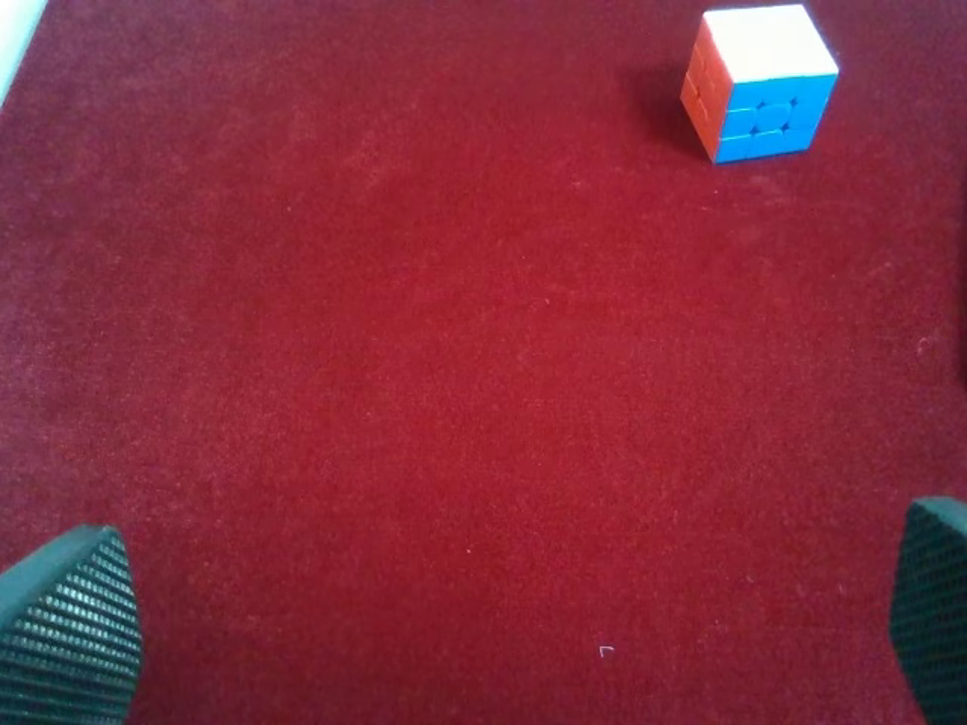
Question: Is the puzzle cube seen at (760, 79) left or right of the robot hand?
Answer: Right.

Question: vertical distance from gripper axis to the puzzle cube seen at (760, 79) (end-effector frame)?
Answer: 2.0 centimeters up.

Question: how far do I still have to push forward to be even with the puzzle cube seen at (760, 79)
Answer: 37.4 centimeters.

